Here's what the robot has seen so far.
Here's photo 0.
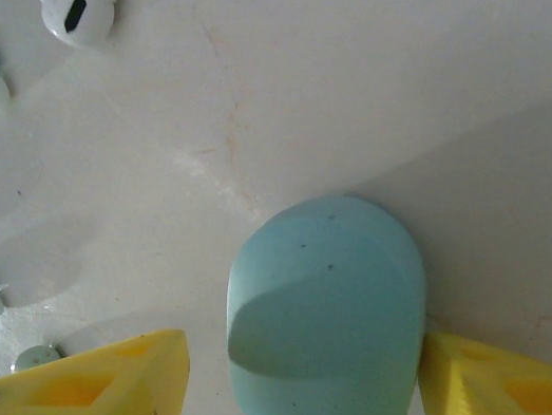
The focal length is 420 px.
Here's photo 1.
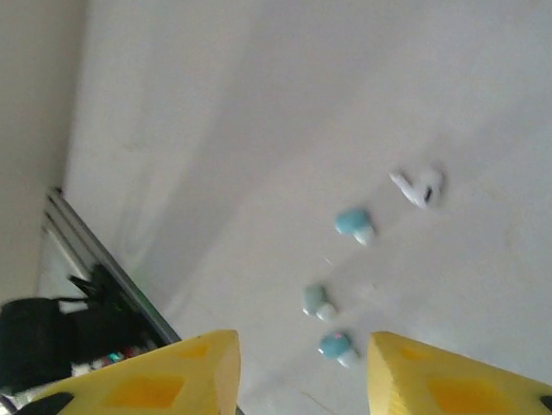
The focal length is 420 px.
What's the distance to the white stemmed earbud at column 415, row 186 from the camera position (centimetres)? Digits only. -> 23.5
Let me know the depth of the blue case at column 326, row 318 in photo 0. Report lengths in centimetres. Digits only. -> 8.2
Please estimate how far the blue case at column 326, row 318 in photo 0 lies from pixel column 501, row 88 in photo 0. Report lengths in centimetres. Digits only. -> 5.7
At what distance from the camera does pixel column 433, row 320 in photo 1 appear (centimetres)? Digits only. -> 23.4
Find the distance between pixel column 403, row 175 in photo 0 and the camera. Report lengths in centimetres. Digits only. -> 9.0
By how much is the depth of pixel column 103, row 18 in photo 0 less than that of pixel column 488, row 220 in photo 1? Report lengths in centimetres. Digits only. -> 10.5
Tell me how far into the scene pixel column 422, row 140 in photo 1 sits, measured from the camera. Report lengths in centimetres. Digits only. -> 23.5
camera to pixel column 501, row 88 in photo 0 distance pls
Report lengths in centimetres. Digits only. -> 7.8
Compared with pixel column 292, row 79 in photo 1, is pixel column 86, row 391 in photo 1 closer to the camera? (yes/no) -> Yes.
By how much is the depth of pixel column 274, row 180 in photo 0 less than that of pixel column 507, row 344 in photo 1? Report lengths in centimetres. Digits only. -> 10.3
